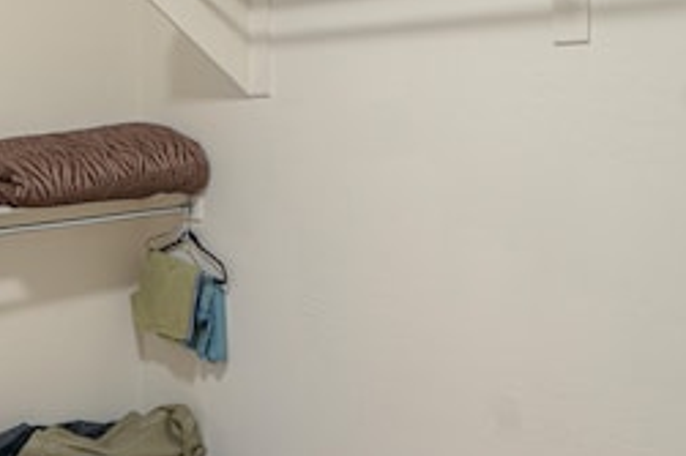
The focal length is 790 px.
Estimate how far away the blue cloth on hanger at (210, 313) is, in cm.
251.8
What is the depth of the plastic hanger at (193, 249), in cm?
262.3
